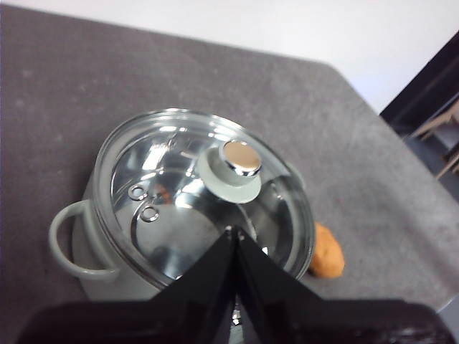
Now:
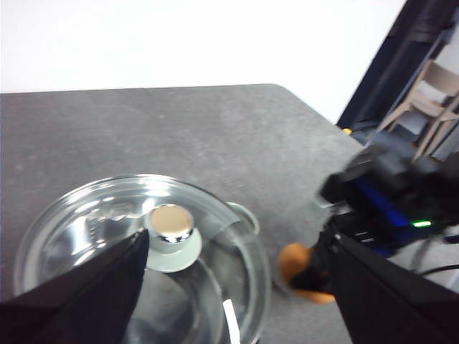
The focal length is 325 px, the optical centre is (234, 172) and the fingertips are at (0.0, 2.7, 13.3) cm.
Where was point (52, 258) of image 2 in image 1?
[123, 167]
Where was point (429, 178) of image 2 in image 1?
out of view
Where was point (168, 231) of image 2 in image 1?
[238, 163]
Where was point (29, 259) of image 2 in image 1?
[105, 161]
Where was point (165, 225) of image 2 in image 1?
[236, 158]
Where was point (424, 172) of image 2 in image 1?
out of view
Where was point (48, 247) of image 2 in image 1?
[122, 156]
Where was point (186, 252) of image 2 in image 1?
[247, 189]
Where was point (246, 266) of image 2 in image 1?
[291, 219]
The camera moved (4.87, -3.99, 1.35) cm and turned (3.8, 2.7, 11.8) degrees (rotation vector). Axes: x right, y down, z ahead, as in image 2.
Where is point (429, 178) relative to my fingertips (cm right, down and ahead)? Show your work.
In image 1: out of view, so can't triangulate
Depth by eye ~ 30.3 cm
Right of the camera ~ 18.0 cm
Down from the camera ~ 0.5 cm
From the fingertips = (right, down, depth) - fingertips = (18.0, 0.5, 30.3) - (0.0, 2.7, 13.3) = (18.0, -2.2, 17.0) cm
Between the fingers? no
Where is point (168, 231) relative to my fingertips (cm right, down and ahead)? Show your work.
In image 1: (238, 163)
Lens distortion: small
Without the rotation = (238, 163) rotated by (-3.8, -2.7, -11.8) degrees = (223, 185)
Shift in x = 223 - 168 = 55 px
Pixels from centre = 223 - 234 = -11 px
Depth = (focal length * move right - pixels from centre * move ahead) / shift = (325 * 4.87 - (-11) * 1.35) / 55 = (1582.75 - (-14.85)) / 55 = 1597.6 / 55 = 29.0 cm
Right of the camera = (x - centre x) * depth / focal length = (168 - 234) * 29.0 / 325 = -5.9 cm
Down from the camera = (y - centre y) * depth / focal length = (231 - 172) * 29.0 / 325 = 5.3 cm
From the fingertips = (right, down, depth) - fingertips = (-5.9, 5.3, 29.0) - (0.0, 2.7, 13.3) = (-5.9, 2.6, 15.7) cm
Between the fingers? no
